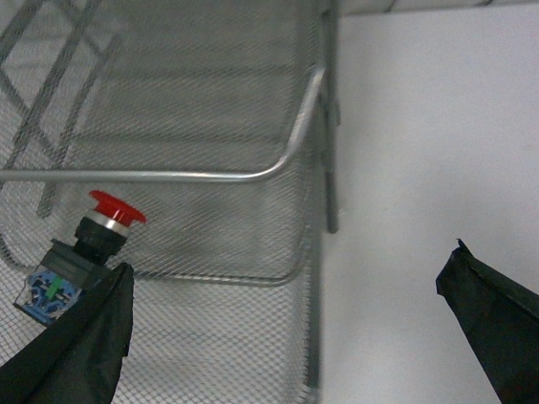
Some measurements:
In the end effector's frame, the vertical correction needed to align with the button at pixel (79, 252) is 9.0 cm down.
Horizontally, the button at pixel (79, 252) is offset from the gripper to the left.
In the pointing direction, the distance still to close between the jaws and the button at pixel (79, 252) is 10.8 cm.
